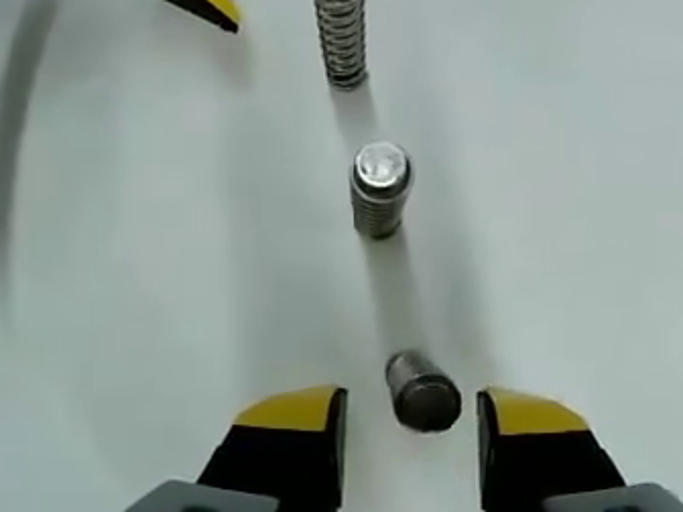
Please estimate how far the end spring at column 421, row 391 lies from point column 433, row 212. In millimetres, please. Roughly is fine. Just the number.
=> 79
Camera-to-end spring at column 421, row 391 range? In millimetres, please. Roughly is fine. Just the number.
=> 88
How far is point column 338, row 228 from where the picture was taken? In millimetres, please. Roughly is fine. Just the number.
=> 152
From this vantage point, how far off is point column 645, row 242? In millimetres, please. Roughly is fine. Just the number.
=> 143
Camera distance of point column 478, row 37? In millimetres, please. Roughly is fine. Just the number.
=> 159
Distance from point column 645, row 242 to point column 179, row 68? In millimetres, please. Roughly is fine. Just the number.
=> 210
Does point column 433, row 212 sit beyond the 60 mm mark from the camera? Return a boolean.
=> True
